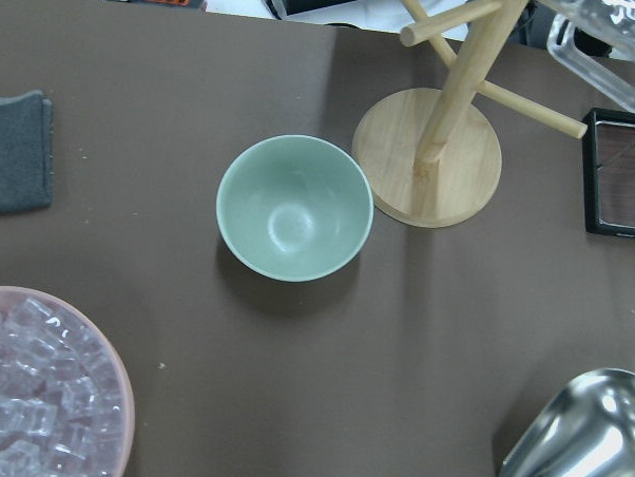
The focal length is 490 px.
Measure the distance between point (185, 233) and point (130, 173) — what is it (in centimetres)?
8.5

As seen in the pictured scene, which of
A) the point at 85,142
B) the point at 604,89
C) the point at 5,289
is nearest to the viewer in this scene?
the point at 604,89

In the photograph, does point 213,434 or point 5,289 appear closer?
point 5,289

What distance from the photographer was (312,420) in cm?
42.0

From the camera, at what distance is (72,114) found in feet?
1.643

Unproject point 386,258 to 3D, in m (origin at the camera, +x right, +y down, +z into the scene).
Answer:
(0.066, 0.019, 0.465)

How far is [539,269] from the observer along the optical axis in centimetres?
46.5

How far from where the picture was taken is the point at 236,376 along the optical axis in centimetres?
42.9

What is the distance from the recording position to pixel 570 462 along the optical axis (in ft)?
1.293

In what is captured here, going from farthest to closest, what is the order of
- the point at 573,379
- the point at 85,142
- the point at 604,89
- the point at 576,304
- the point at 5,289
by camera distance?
the point at 85,142 → the point at 576,304 → the point at 573,379 → the point at 5,289 → the point at 604,89

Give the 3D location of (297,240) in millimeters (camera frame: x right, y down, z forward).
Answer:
(-18, 2, 458)

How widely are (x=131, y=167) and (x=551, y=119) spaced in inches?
14.82

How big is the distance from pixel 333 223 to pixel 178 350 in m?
0.181

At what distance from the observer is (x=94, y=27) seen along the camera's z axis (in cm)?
53.2

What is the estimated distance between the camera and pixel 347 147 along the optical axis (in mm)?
499

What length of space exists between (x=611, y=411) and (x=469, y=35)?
32.3 centimetres

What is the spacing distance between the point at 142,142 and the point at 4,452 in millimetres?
294

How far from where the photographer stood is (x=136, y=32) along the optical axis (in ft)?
1.745

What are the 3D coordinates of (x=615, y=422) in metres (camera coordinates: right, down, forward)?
(0.247, 0.152, 0.401)

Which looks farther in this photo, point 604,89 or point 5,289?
point 5,289

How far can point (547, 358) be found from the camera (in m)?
0.441

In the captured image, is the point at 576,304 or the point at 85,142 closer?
the point at 576,304

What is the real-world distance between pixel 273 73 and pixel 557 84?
1.001 feet
